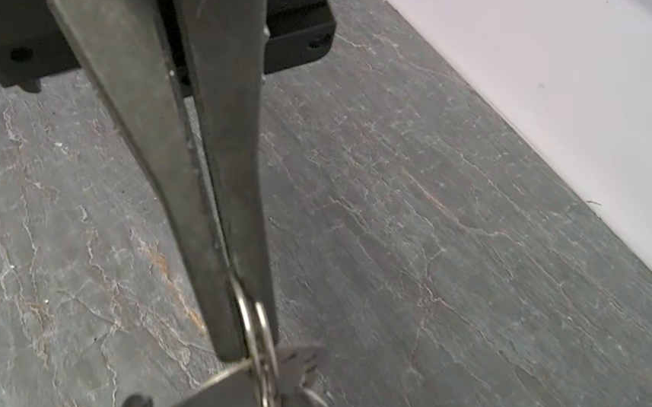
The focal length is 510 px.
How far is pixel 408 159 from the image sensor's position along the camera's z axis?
0.548 m

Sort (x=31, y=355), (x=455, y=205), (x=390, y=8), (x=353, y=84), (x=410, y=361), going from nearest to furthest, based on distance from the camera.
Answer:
1. (x=31, y=355)
2. (x=410, y=361)
3. (x=455, y=205)
4. (x=353, y=84)
5. (x=390, y=8)

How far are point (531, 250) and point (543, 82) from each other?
0.225m

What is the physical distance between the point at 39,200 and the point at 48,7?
0.972 ft

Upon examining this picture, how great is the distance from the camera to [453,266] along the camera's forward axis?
47.7cm

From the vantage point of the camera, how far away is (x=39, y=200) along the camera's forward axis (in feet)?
1.142

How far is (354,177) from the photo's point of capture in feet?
1.635

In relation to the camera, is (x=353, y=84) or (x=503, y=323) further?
(x=353, y=84)

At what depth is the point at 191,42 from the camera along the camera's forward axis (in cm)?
9.5

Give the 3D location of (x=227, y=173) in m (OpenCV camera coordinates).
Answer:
(-0.020, -0.006, 0.100)

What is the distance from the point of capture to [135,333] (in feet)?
1.062

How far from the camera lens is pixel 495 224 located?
53.4 centimetres

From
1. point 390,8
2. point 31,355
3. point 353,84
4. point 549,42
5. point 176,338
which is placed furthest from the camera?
point 390,8

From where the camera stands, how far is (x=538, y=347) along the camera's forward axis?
0.457m

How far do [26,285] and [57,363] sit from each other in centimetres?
5.4

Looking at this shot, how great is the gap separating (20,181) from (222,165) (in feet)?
1.073

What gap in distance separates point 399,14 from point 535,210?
336mm

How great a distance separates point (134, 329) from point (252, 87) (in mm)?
268

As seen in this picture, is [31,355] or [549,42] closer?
[31,355]

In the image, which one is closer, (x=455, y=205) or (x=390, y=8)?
(x=455, y=205)

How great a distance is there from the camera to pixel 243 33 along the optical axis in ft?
0.322

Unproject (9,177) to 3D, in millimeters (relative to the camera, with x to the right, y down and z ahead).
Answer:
(-239, -17, 348)

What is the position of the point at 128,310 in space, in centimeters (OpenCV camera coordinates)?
(-13.1, 6.6, 33.1)
